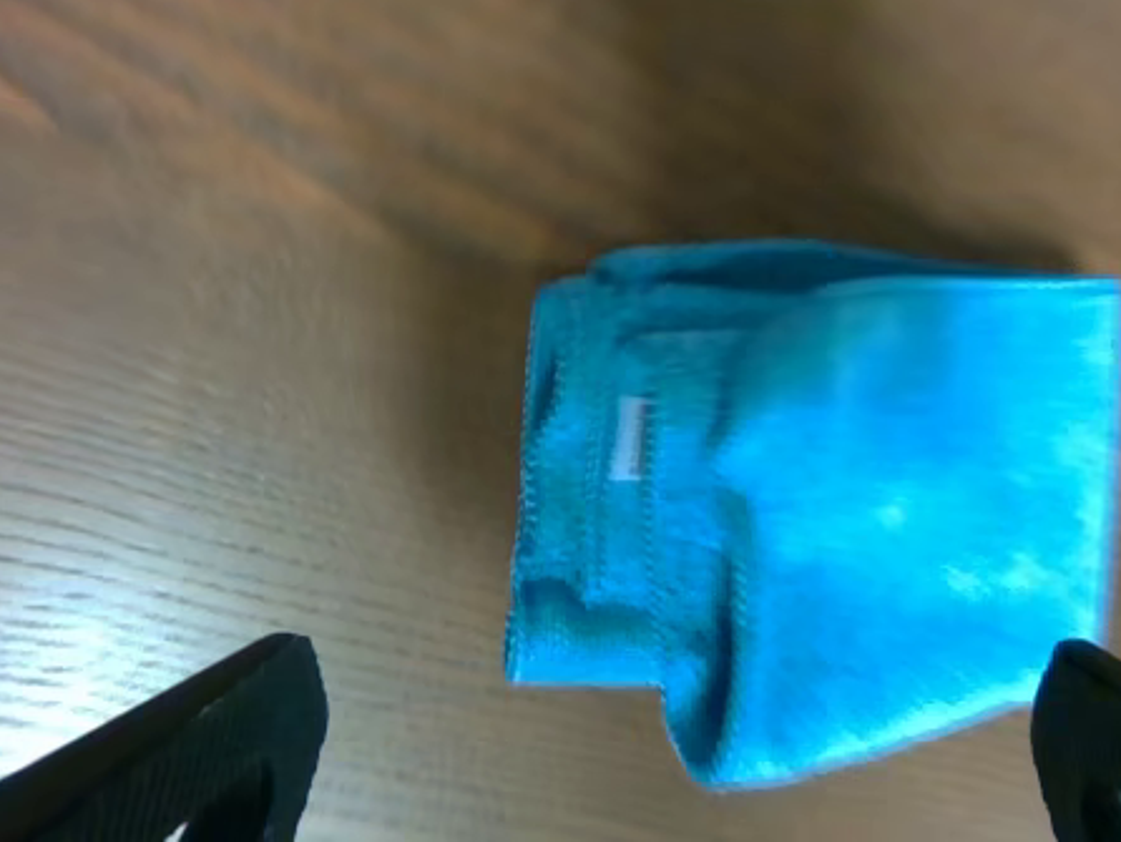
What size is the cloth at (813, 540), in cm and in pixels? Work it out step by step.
True span: about 12.9 cm
Endpoints: (795, 777), (837, 248)
Apparent span = sqrt((837 - 795)^2 + (777 - 248)^2) = 531 px
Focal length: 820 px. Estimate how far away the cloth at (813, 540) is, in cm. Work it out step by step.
Depth = focal length * true span / apparent span = 820 * 12.9 / 531 = 19.9 cm
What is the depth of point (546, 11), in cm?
20.3
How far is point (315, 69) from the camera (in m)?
0.185
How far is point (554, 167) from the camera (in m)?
0.204
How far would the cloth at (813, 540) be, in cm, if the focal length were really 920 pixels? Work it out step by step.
Depth = focal length * true span / apparent span = 920 * 12.9 / 531 = 22.4 cm
